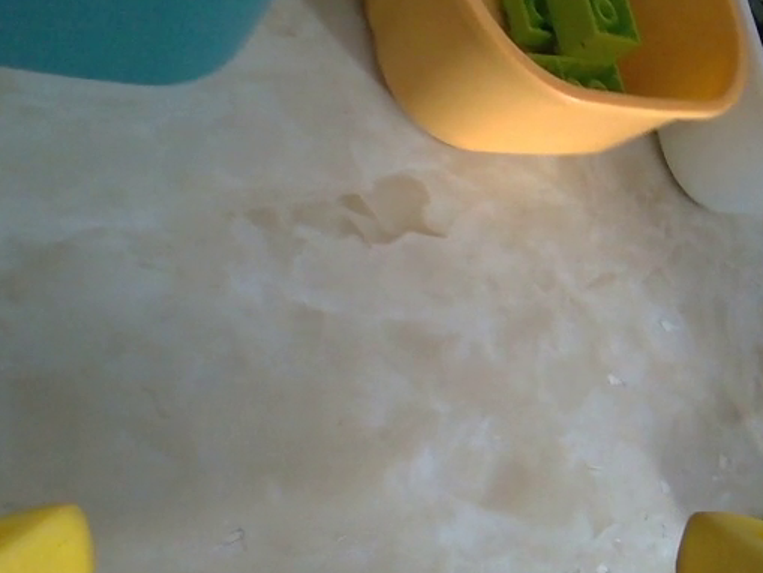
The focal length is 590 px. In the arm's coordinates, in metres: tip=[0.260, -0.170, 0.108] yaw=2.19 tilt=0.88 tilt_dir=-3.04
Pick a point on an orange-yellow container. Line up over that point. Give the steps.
Orange-yellow container: pixel (457, 75)
Spot straight below the gripper: (220, 518)
Error right in the image ≈ 0.056 m
Error up in the image ≈ 0.143 m
Image right, in the arm's axes = (cos(yaw), sin(yaw)) = (cos(2.19), sin(2.19)) = (-0.580, 0.814)
Image up, in the arm's axes = (-sin(yaw), cos(yaw)) = (-0.814, -0.580)
Move = error right * image right + error up * image up = 0.056 * (-0.580, 0.814) + 0.143 * (-0.814, -0.580) = (-0.149, -0.037) m
New position = tip + move = (0.260, -0.170) + (-0.149, -0.037) = (0.111, -0.207) m
Length of the move = sqrt((-0.149)^2 + (-0.037)^2) = 0.154 m
Lined up already (within 0.02 m)? 0.154 >= 0.02, so no
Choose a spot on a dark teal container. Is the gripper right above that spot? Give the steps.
Dark teal container: pixel (122, 20)
Spot straight below the gripper: (220, 518)
Error right in the image ≈ -0.047 m
Error up in the image ≈ 0.119 m
Image right, in the arm's axes = (cos(yaw), sin(yaw)) = (cos(2.19), sin(2.19)) = (-0.580, 0.814)
Image up, in the arm's axes = (-sin(yaw), cos(yaw)) = (-0.814, -0.580)
Move = error right * image right + error up * image up = -0.047 * (-0.580, 0.814) + 0.119 * (-0.814, -0.580) = (-0.070, -0.107) m
New position = tip + move = (0.260, -0.170) + (-0.070, -0.107) = (0.190, -0.277) m
Length of the move = sqrt((-0.070)^2 + (-0.107)^2) = 0.128 m
Lined up (within 0.02 m)? 0.128 >= 0.02, so no
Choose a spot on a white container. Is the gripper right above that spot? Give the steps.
White container: pixel (741, 161)
Spot straight below the gripper: (220, 518)
Error right in the image ≈ 0.225 m
Error up in the image ≈ 0.160 m
Image right, in the arm's axes = (cos(yaw), sin(yaw)) = (cos(2.19), sin(2.19)) = (-0.580, 0.814)
Image up, in the arm's axes = (-sin(yaw), cos(yaw)) = (-0.814, -0.580)
Move = error right * image right + error up * image up = 0.225 * (-0.580, 0.814) + 0.160 * (-0.814, -0.580) = (-0.261, 0.090) m
New position = tip + move = (0.260, -0.170) + (-0.261, 0.090) = (-0.001, -0.080) m
Length of the move = sqrt((-0.261)^2 + 0.090^2) = 0.276 m
Lined up (within 0.02 m)? 0.276 >= 0.02, so no
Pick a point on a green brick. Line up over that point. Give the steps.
Green brick: pixel (591, 12)
Spot straight below the gripper: (220, 518)
Error right in the image ≈ 0.128 m
Error up in the image ≈ 0.204 m
Image right, in the arm's axes = (cos(yaw), sin(yaw)) = (cos(2.19), sin(2.19)) = (-0.580, 0.814)
Image up, in the arm's axes = (-sin(yaw), cos(yaw)) = (-0.814, -0.580)
Move = error right * image right + error up * image up = 0.128 * (-0.580, 0.814) + 0.204 * (-0.814, -0.580) = (-0.240, -0.014) m
New position = tip + move = (0.260, -0.170) + (-0.240, -0.014) = (0.020, -0.184) m
Length of the move = sqrt((-0.240)^2 + (-0.014)^2) = 0.240 m
Lined up already (within 0.02 m)? 0.240 >= 0.02, so no
